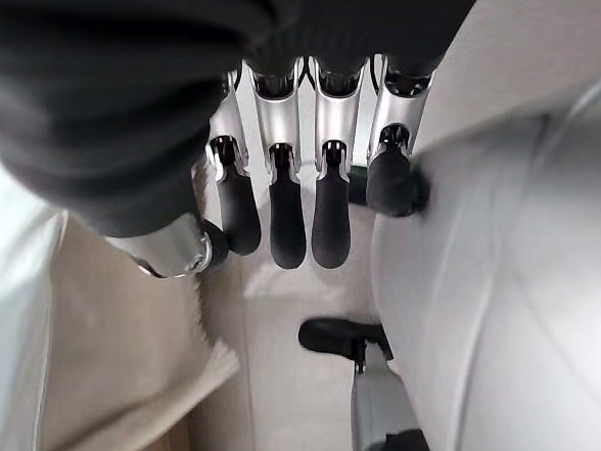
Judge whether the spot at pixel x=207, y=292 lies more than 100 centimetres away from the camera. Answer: Nope.
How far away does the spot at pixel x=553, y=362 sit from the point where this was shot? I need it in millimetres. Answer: That's 81 millimetres.
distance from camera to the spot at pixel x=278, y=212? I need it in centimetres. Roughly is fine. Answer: Roughly 15 centimetres.
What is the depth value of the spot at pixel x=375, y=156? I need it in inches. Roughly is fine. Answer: I'd say 5 inches.
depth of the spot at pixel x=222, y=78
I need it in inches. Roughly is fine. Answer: It's roughly 3 inches from the lens.
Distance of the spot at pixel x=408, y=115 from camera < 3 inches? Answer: Nope.
